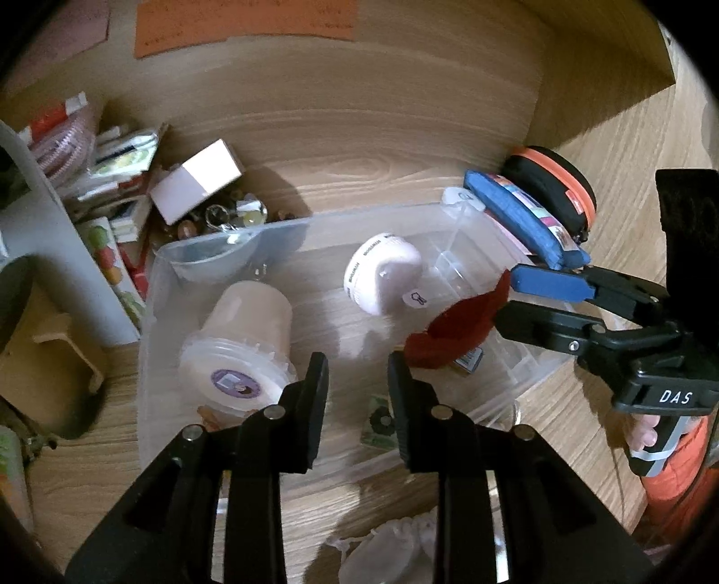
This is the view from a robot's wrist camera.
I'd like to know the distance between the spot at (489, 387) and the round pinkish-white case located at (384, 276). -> 121 mm
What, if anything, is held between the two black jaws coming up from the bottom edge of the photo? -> Nothing; the jaws are open.
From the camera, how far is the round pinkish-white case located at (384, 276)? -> 188 mm
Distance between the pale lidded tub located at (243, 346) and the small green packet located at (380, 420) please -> 94 mm
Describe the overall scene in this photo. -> A clear plastic bin holding a few small items sits on a wood-grain surface, with assorted clutter such as a mug, a small box and pouches around it. Black gripper jaws reach in from the bottom edge, and another black gripper device held by a person in an orange sleeve comes in from the right.
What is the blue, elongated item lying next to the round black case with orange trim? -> It looks like a small blue zippered pouch.
